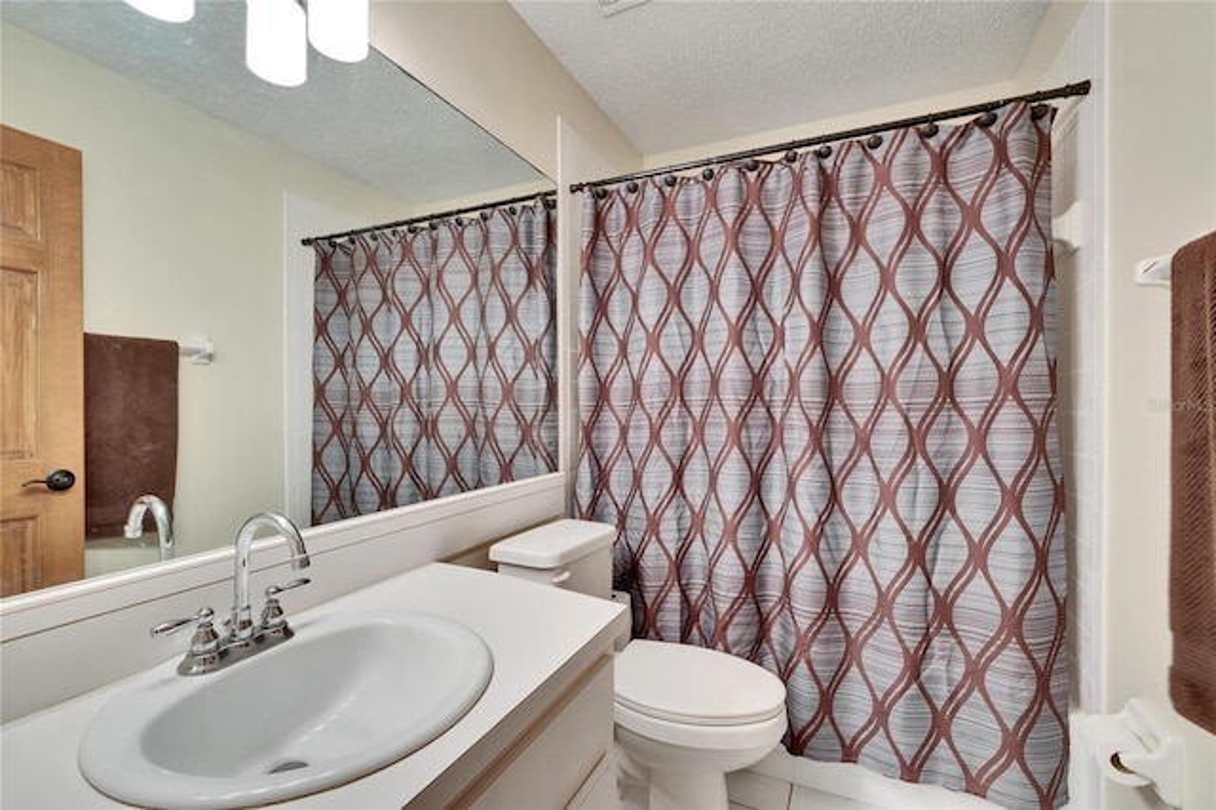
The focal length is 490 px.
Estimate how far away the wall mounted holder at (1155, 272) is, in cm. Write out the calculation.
Edges: (1135, 271), (1171, 270)
Real size: about 5.3 cm
Size in the image = sqrt((1171 - 1135)^2 + (271 - 270)^2) = 36 px
Depth = focal length * real size / size in the image = 490 * 5.3 / 36 = 72.1 cm
